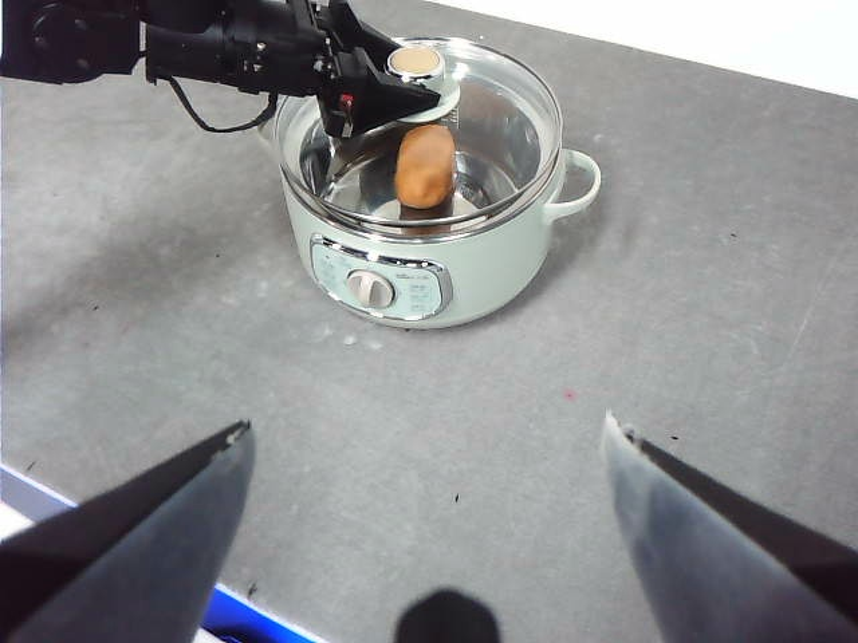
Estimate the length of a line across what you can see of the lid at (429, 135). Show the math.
Physical span ≈ 23.7 cm
Opposite edges: (279, 154), (559, 119)
Apparent span = √((559 − 279)² + (154 − 119)²) = 282 px
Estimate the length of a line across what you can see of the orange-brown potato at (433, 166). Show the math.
Physical span ≈ 5.1 cm
Opposite edges: (397, 166), (453, 166)
Apparent span = 453 − 397 = 56 px
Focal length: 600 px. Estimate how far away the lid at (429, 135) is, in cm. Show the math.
Depth = focal length × physical span / apparent span = 600 × 23.7 / 282 = 50.4 cm
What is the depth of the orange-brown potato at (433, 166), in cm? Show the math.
Depth = focal length × physical span / apparent span = 600 × 5.1 / 56 = 54.6 cm
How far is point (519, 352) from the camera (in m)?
0.543
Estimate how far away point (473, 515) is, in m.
0.464
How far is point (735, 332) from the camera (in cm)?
54.9
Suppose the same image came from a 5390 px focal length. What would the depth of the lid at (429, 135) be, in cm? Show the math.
Depth = focal length × physical span / apparent span = 5390 × 23.7 / 282 = 453.0 cm
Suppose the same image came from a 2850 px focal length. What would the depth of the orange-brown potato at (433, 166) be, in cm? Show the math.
Depth = focal length × physical span / apparent span = 2850 × 5.1 / 56 = 259.6 cm
